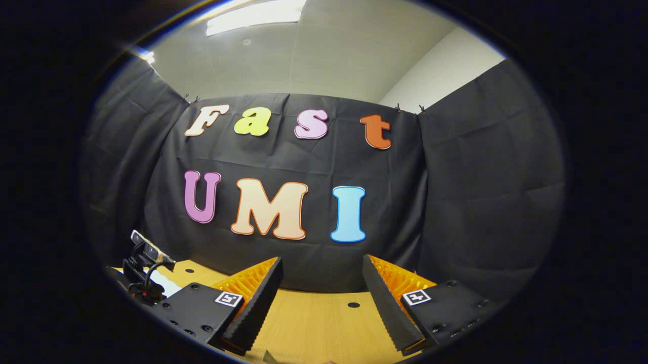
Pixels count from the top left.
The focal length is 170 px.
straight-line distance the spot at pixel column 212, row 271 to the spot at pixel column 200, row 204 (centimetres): 45.7
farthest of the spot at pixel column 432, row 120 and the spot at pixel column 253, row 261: spot at pixel column 432, row 120
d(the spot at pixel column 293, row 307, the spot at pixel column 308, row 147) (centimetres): 95.8
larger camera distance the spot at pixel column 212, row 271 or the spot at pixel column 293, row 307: spot at pixel column 212, row 271
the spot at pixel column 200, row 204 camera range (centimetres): 70.9
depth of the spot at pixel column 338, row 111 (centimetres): 99.0
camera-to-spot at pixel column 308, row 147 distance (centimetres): 90.4
